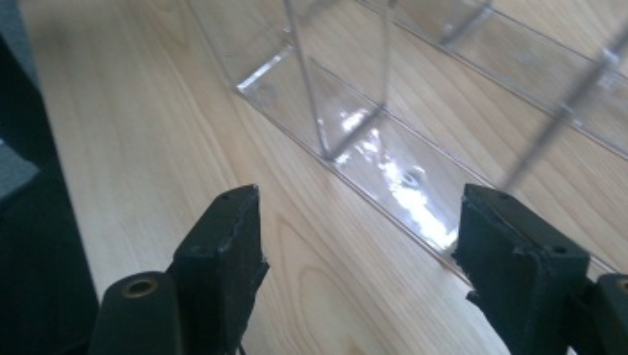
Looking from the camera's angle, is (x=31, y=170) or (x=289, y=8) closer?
(x=289, y=8)

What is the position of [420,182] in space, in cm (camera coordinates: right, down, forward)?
(5.4, 0.3, 19.6)

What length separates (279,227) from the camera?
0.198m

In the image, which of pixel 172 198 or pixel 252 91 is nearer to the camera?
pixel 172 198

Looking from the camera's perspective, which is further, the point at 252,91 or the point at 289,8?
the point at 289,8

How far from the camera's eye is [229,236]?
2.83 inches

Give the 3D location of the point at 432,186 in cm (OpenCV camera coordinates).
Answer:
(6.0, 0.5, 19.4)

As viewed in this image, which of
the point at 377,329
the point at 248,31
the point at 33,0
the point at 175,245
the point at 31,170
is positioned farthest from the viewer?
the point at 31,170

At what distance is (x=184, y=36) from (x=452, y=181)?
198 millimetres

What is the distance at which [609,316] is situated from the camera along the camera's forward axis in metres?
0.058

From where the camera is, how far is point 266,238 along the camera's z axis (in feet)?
0.645

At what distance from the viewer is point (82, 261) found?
0.295 metres

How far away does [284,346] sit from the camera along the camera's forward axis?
0.569 feet

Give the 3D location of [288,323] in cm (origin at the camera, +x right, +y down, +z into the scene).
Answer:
(-1.2, 6.8, 17.7)

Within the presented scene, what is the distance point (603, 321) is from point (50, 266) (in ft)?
1.076

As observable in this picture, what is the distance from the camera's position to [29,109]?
417 mm

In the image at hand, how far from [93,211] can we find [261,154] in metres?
0.099

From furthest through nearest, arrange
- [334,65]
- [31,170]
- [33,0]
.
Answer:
[31,170], [33,0], [334,65]

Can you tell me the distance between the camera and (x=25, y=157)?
1.541 ft

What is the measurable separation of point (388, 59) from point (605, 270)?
0.156 metres

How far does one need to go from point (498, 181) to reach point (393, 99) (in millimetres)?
72

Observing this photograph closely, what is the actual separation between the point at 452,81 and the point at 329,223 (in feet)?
0.355

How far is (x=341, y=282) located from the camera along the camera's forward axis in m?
0.181
